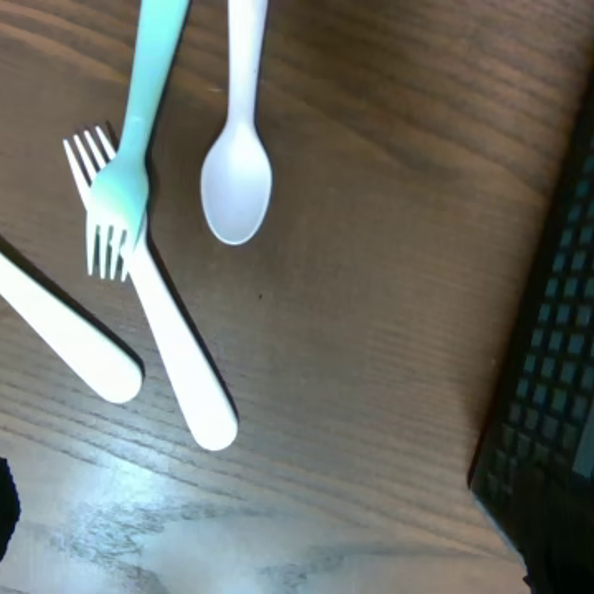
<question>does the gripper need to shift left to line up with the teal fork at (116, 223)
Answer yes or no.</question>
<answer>Yes</answer>
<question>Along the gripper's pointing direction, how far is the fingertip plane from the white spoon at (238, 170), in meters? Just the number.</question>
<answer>0.181</answer>
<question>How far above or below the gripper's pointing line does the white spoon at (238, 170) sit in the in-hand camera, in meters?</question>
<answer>up: 0.015</answer>
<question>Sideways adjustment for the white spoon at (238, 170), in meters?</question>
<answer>left: 0.009</answer>
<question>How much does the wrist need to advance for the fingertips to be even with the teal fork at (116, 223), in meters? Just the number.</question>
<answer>0.160</answer>
